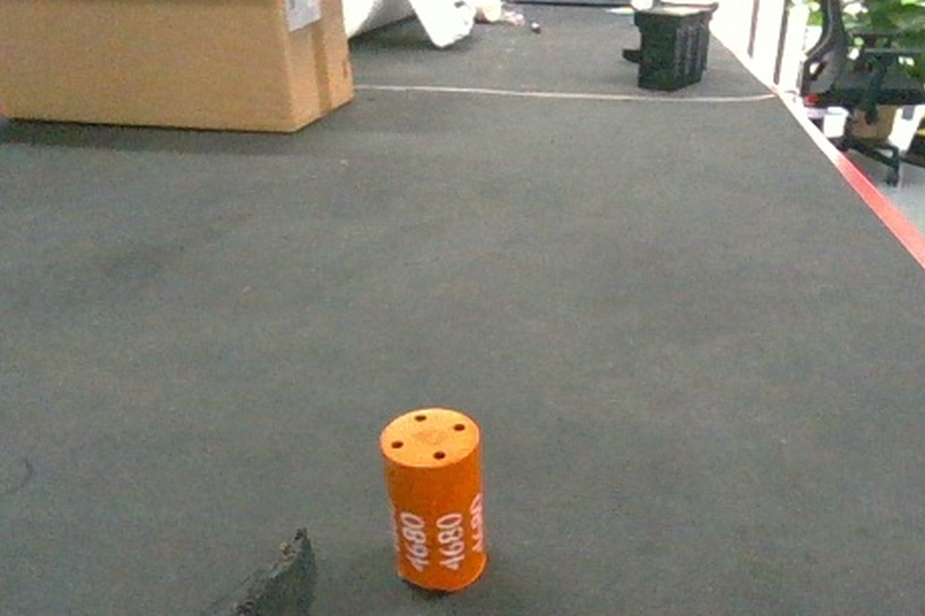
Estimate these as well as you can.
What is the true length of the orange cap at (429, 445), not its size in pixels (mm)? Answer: 88 mm
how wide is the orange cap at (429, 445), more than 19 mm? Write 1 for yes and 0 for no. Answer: 1
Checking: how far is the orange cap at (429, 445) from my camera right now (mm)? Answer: 364 mm
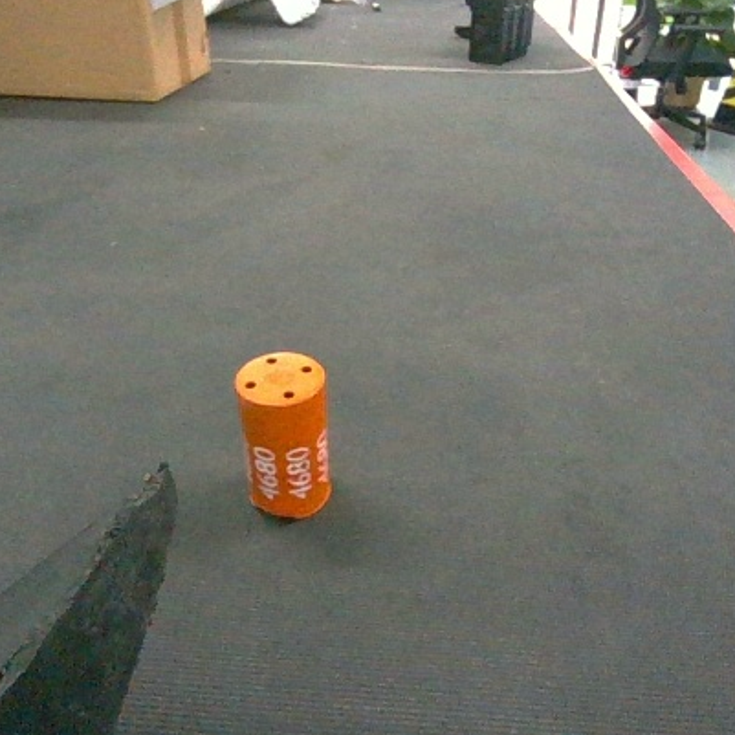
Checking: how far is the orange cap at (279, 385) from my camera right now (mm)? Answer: 363 mm
